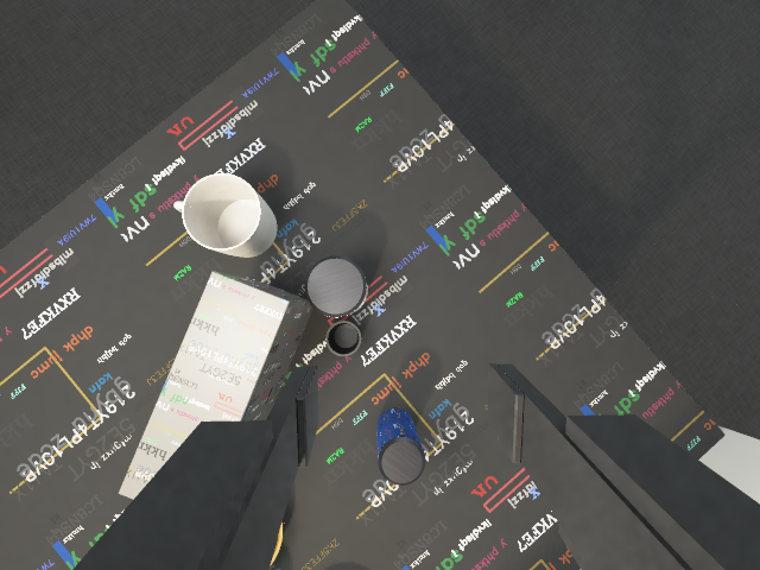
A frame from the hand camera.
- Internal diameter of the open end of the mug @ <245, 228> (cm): 9 cm
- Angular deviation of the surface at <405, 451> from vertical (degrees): 90 degrees
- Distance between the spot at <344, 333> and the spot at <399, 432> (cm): 17 cm
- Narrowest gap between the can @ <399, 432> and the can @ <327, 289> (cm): 15 cm
